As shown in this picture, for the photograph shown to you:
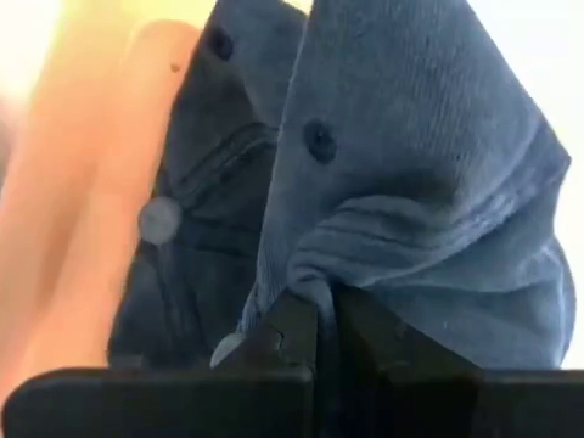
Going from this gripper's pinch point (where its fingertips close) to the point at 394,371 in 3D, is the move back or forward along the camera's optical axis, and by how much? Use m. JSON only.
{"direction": "back", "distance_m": 0.051}

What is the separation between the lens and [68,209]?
0.456ft

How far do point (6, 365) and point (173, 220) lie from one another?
7.7cm

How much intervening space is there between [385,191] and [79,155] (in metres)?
0.109

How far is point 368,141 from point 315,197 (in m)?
0.019

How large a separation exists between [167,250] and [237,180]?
0.124 feet

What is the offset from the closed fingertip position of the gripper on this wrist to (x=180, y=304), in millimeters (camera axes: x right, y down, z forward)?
(-48, 13, 35)

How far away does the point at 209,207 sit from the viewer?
0.144 metres

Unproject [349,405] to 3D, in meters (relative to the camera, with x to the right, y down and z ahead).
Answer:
(0.011, 0.037, 0.078)

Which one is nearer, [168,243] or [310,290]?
[310,290]

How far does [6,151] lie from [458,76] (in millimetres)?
142

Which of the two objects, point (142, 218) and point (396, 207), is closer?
point (396, 207)

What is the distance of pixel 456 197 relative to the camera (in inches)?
3.78

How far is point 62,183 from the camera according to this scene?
13.7 centimetres

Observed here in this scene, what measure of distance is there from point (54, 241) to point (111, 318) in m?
0.036

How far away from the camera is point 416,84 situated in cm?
9.1

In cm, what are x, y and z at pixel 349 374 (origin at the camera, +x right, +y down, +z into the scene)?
(1.1, 3.0, 7.7)

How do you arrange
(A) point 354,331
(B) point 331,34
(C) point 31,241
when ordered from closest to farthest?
1. (A) point 354,331
2. (B) point 331,34
3. (C) point 31,241

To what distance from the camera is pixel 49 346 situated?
0.464 feet

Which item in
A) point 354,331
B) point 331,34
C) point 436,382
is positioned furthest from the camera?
point 331,34

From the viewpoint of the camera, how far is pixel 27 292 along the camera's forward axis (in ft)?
0.447

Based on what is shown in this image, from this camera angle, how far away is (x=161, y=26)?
14.4 centimetres

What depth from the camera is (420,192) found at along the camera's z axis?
0.098 m

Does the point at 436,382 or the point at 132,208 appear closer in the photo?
the point at 436,382

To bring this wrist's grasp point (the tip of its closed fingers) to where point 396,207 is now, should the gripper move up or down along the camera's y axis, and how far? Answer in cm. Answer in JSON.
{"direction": "up", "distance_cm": 2.2}

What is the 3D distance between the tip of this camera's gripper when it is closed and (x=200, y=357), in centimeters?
6.1

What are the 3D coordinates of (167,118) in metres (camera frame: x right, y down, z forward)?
(-0.048, -0.038, 0.148)
